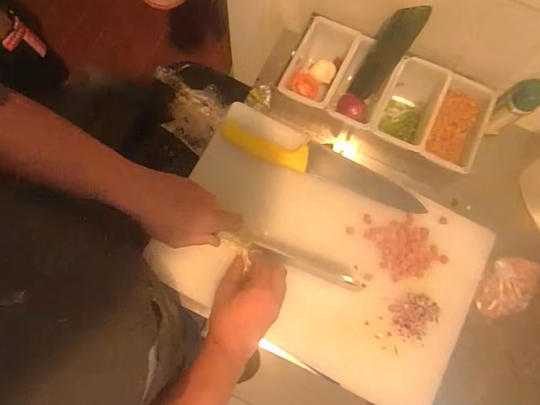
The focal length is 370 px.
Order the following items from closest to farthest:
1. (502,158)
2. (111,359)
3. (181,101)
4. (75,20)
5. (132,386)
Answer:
(111,359) < (132,386) < (502,158) < (181,101) < (75,20)

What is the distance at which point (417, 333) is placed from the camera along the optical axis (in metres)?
0.513

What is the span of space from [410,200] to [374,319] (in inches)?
7.09

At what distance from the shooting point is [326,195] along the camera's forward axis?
551mm

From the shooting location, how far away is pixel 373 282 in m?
0.529

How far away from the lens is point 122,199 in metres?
0.371

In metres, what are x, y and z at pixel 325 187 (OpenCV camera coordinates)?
(0.082, -0.023, 0.553)

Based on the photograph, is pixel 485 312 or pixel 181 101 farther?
pixel 181 101

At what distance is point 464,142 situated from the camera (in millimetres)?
541

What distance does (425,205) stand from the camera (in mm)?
553

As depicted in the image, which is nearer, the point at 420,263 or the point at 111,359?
the point at 111,359

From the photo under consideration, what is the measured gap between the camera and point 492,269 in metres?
0.525

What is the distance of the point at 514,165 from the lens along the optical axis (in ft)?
1.885

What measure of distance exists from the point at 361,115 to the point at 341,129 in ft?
0.199

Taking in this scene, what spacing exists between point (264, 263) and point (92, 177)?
0.231 metres

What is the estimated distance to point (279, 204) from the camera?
0.547 metres

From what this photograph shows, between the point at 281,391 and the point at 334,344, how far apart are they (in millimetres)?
821

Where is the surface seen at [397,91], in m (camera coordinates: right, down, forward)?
(0.199, -0.173, 0.578)

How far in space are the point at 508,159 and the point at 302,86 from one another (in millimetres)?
336

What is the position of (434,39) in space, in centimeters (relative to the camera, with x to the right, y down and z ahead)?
(23.0, -22.9, 52.0)

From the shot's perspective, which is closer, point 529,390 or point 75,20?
point 529,390

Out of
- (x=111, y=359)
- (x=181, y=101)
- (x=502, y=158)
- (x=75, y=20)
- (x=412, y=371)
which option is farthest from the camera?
(x=75, y=20)

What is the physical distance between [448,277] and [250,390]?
0.913m
